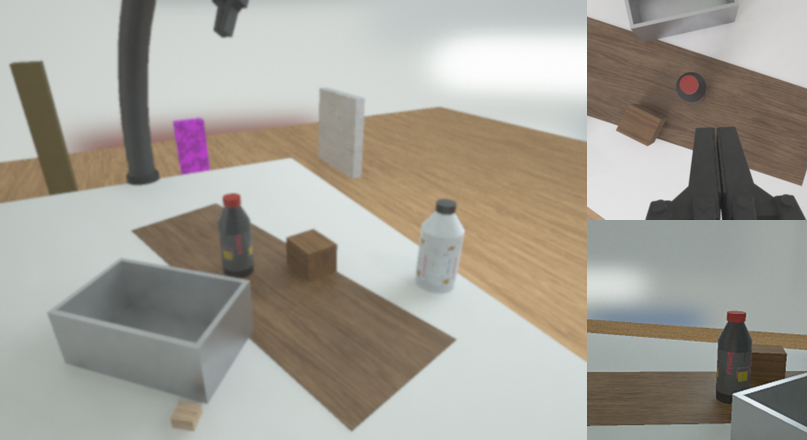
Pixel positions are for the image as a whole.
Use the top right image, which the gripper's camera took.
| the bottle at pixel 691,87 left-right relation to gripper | Left |
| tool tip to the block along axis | 282 mm |
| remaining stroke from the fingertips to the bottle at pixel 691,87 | 235 mm |
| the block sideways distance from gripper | Left: 131 mm |
